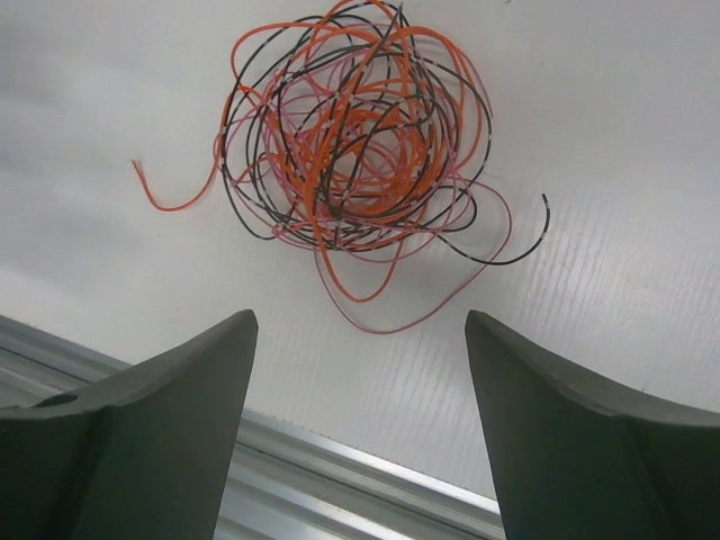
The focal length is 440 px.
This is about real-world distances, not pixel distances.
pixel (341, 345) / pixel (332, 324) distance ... 14 mm
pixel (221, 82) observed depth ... 267 mm
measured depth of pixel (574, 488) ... 74 mm
